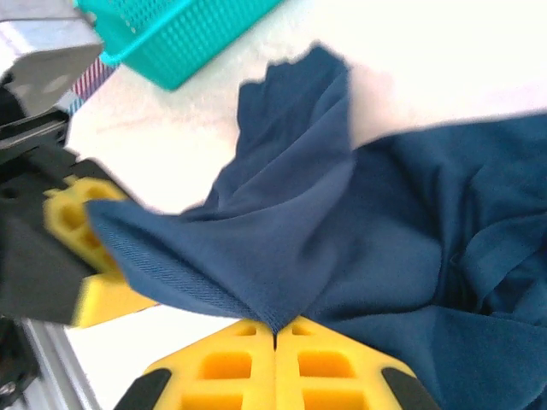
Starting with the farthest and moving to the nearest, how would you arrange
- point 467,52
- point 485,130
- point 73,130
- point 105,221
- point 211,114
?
1. point 73,130
2. point 211,114
3. point 467,52
4. point 485,130
5. point 105,221

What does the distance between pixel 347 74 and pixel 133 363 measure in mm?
404

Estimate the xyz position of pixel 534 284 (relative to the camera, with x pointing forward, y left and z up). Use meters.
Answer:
(0.230, -0.184, -0.055)

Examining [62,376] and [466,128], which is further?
[62,376]

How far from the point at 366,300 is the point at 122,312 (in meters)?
0.177

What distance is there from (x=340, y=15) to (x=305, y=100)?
158 mm

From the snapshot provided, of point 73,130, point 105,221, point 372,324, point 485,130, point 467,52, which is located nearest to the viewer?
point 105,221

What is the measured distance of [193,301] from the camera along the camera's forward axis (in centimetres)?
9.5

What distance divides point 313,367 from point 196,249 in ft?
0.150

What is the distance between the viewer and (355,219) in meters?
0.300

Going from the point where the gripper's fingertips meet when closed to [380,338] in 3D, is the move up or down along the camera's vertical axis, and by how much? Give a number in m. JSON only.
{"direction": "down", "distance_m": 0.058}

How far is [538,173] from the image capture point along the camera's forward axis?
268mm

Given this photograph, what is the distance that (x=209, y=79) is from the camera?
0.501 m

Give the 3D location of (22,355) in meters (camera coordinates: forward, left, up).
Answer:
(0.401, 0.297, -0.180)

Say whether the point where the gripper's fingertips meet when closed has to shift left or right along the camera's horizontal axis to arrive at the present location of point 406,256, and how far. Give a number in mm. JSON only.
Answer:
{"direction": "right", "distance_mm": 109}

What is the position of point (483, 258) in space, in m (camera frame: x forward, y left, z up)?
(0.248, -0.159, -0.039)

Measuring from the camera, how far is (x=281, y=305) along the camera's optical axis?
0.288ft

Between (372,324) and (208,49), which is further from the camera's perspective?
(208,49)

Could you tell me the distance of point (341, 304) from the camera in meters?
0.251

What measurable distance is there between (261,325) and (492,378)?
201mm

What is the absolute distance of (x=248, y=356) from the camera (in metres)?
0.070

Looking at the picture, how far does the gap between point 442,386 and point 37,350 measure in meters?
0.443

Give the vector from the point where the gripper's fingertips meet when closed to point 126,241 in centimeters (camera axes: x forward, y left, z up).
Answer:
(1.3, 4.7, 2.4)

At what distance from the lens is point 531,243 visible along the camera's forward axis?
241mm

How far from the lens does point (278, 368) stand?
6.4 cm

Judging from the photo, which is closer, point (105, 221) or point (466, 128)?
point (105, 221)

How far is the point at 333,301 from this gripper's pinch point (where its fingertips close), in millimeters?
169
